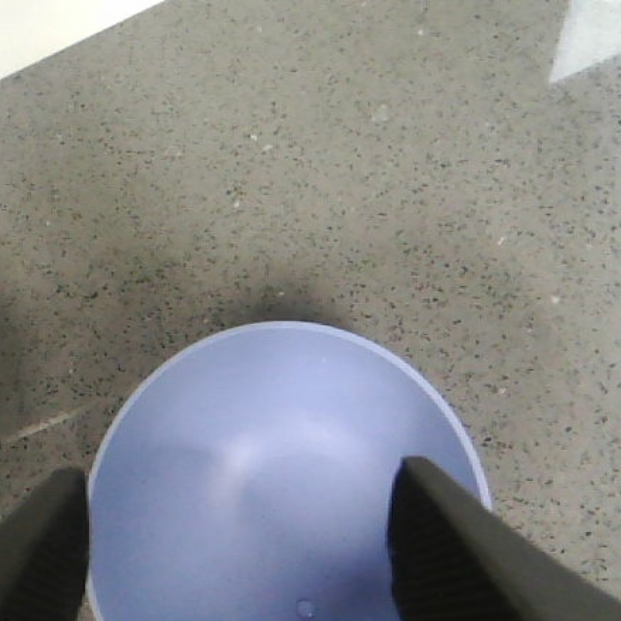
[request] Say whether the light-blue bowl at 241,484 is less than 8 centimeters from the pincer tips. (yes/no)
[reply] No.
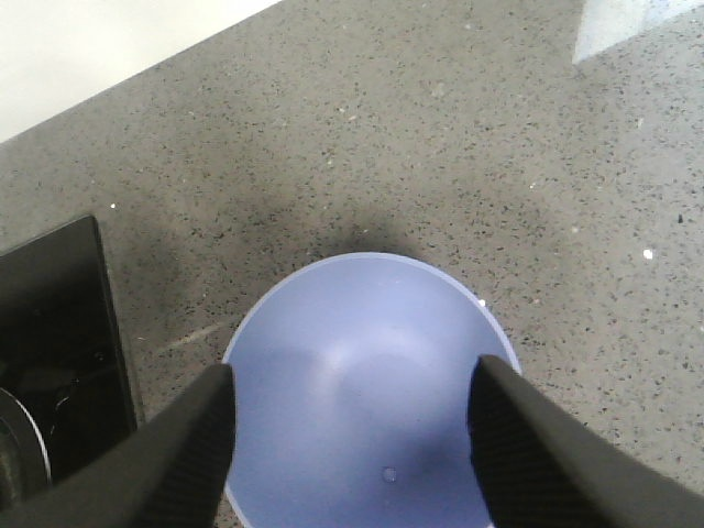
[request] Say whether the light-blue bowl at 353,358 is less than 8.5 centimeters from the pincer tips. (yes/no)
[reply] No.
